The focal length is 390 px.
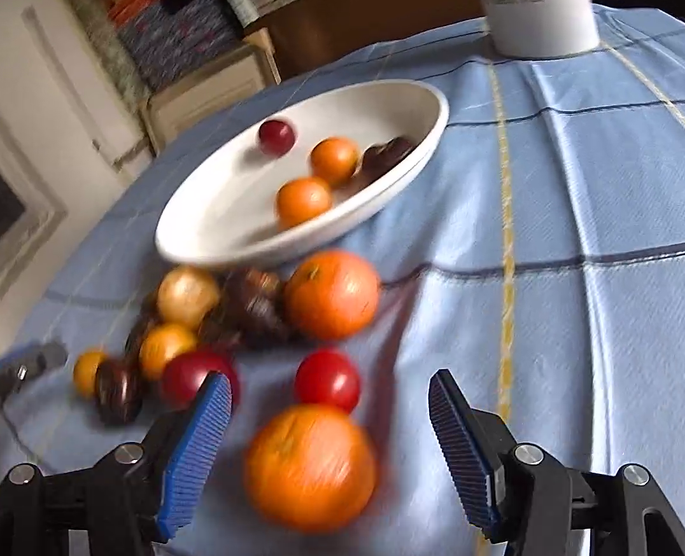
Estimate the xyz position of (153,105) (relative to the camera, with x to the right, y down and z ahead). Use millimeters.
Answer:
(-785, -726, 1391)

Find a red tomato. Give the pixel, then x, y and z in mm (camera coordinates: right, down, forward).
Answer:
(327, 382), at (-6, 41, 151)

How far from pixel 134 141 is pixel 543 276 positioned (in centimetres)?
171.0

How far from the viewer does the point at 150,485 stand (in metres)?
0.07

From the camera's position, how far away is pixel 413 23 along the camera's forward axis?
1.02 meters

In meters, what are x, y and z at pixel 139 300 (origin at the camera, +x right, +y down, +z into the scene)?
(-0.181, 0.020, 0.317)

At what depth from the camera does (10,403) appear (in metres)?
0.30

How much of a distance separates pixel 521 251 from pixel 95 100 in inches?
66.22

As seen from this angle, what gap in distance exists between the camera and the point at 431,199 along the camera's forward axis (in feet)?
0.80

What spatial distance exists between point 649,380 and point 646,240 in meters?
0.08

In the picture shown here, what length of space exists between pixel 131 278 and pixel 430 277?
0.30 m

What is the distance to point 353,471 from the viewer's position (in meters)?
0.12

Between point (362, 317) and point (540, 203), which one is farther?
point (540, 203)

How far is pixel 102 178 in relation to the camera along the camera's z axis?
131.6 centimetres

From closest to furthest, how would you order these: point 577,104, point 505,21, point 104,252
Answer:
point 577,104
point 505,21
point 104,252

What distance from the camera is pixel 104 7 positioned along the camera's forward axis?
118.7 cm

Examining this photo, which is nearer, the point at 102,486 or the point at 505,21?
the point at 102,486

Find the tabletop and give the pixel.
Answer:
(647,290)

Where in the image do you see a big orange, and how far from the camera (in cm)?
[310, 466], 11.3 cm

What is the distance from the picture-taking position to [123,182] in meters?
1.41
